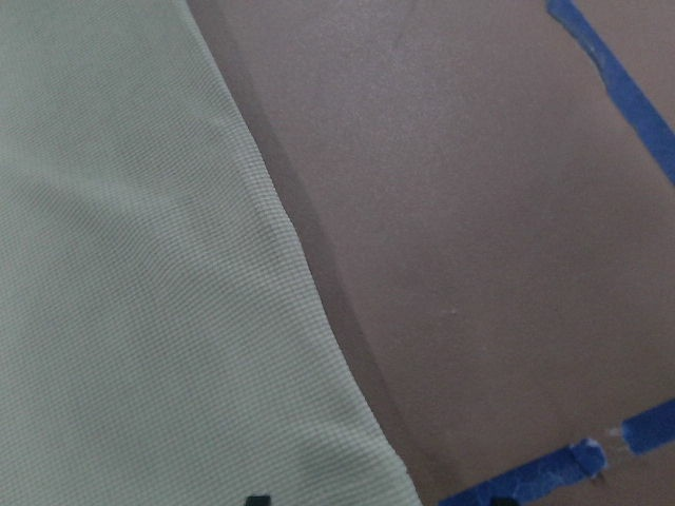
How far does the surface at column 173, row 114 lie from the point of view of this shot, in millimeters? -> Maybe 208 millimeters.
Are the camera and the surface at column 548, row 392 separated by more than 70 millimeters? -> Yes.
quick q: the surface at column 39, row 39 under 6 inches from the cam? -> No.
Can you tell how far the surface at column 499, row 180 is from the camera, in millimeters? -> Roughly 172 millimeters from the viewpoint.
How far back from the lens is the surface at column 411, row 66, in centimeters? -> Approximately 19.1 centimeters.
